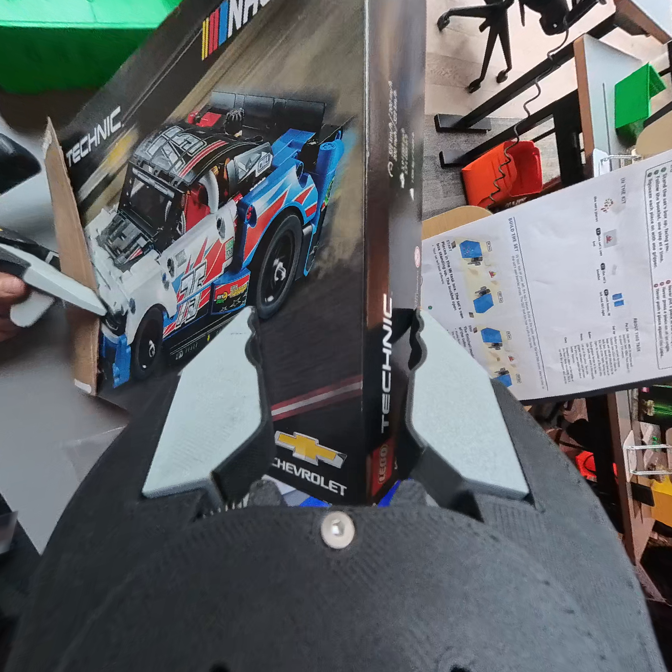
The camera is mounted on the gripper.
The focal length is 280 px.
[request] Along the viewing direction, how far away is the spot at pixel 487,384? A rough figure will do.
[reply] 3 inches
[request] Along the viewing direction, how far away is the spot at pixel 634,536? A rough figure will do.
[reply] 59 inches
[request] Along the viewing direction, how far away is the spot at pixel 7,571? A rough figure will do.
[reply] 13 inches
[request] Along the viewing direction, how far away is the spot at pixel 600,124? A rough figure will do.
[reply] 45 inches
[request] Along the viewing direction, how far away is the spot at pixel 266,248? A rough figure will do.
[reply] 6 inches
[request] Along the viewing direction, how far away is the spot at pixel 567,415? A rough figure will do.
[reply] 90 inches
